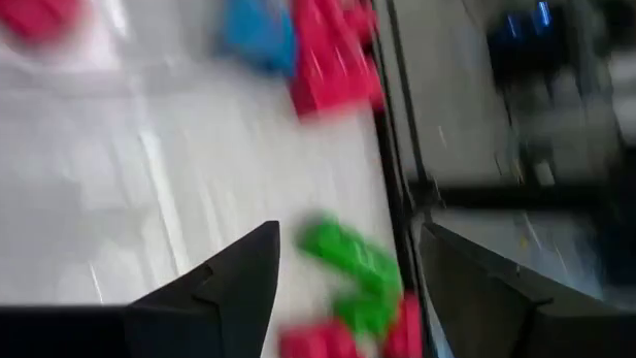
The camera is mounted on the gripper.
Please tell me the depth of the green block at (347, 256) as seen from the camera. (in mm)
322
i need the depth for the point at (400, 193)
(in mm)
399
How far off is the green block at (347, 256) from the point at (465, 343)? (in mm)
243
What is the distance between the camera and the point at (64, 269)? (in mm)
215
